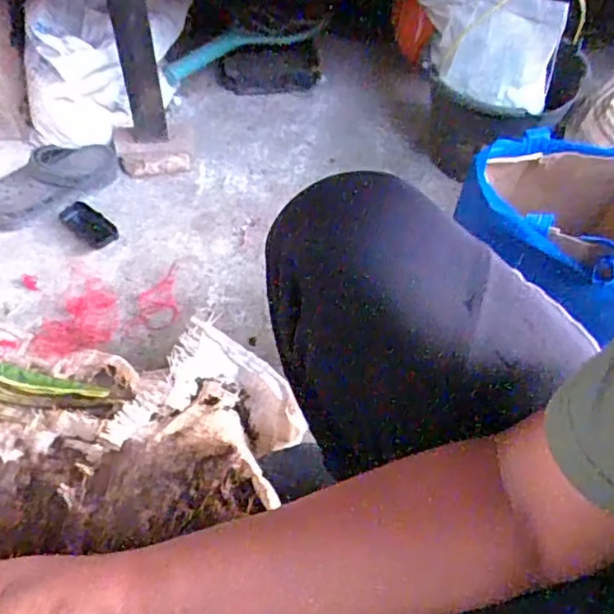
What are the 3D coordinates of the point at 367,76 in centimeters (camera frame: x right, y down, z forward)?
(11.0, -41.7, 108.8)

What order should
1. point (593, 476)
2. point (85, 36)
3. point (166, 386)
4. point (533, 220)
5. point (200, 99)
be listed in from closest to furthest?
point (593, 476) < point (533, 220) < point (166, 386) < point (85, 36) < point (200, 99)

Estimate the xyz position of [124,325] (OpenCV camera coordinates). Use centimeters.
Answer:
(-27.0, 2.8, 89.0)

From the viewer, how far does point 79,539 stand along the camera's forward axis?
70.9 centimetres

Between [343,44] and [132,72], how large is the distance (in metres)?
0.385

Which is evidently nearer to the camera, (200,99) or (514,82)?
(514,82)

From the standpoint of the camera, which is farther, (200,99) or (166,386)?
(200,99)

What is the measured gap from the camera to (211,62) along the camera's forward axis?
1.204 meters

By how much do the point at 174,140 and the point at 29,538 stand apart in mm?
675

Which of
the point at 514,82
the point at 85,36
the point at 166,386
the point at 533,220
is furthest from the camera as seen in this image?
the point at 85,36

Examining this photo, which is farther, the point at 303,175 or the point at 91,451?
the point at 303,175

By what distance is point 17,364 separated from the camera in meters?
0.850

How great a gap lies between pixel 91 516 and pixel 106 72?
0.694 m

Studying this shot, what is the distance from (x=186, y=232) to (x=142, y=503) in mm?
453

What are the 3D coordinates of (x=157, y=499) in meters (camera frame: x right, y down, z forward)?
(-0.185, 0.237, 0.736)

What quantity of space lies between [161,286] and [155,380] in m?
0.175

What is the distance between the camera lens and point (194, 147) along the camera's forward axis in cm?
108.8

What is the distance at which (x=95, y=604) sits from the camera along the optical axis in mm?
313

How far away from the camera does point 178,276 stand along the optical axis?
956 mm

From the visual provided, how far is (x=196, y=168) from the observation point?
1080 millimetres

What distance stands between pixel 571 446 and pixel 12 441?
71.6 cm

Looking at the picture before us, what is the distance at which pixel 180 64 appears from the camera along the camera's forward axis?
1.160 m

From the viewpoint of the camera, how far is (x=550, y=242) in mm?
709
